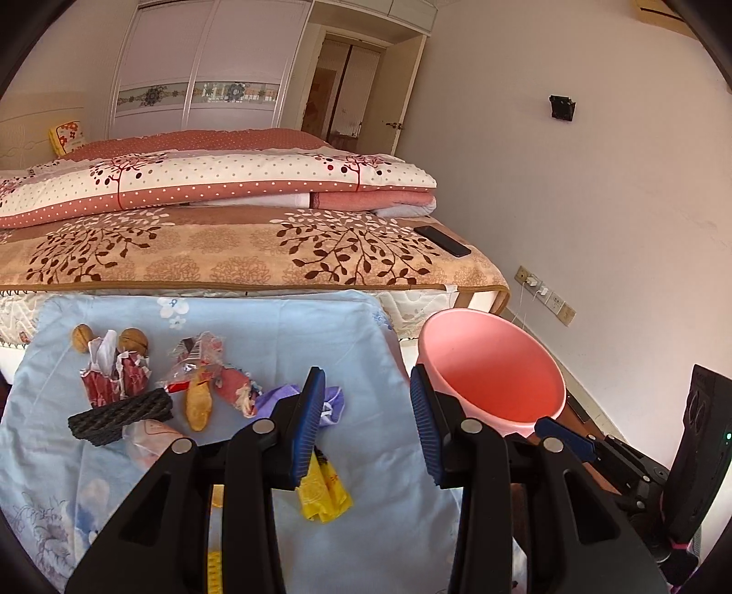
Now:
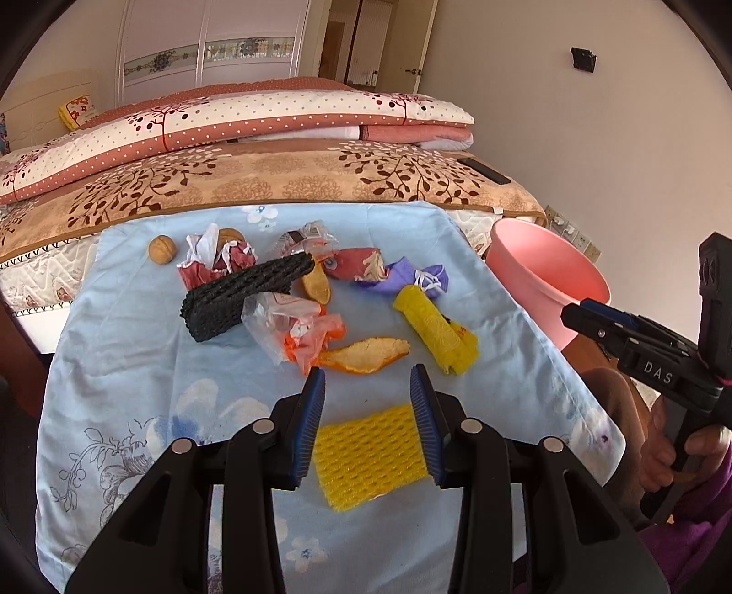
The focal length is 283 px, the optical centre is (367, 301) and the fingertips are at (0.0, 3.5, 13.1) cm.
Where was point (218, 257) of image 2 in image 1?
[114, 366]
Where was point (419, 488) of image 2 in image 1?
out of view
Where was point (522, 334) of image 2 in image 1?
[425, 471]
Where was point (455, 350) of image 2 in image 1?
[314, 505]
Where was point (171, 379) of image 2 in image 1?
[78, 472]
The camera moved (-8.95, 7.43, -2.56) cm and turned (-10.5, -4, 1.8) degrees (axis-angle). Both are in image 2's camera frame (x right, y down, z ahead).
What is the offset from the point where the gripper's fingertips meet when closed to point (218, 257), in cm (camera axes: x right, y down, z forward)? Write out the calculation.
In image 1: (114, 366)
Lens distortion: too large to triangulate
Depth by eye: about 23.8 cm
Right of the camera: about -14.0 cm
Down from the camera: about -4.2 cm
Offset = (right, down, depth) - fingertips = (-14.0, -4.2, 23.8) - (0.0, 3.5, 13.1) = (-14.0, -7.7, 10.7) cm
Would the fingertips close on that exact spot? no
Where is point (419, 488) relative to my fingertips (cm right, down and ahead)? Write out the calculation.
In image 1: out of view, so can't triangulate
Depth by eye: about 15.1 cm
Right of the camera: about 3.4 cm
Down from the camera: about 12.1 cm
Offset = (right, down, depth) - fingertips = (3.4, 12.1, 15.1) - (0.0, 3.5, 13.1) = (3.4, 8.6, 2.0) cm
Would the fingertips close on that exact spot? no
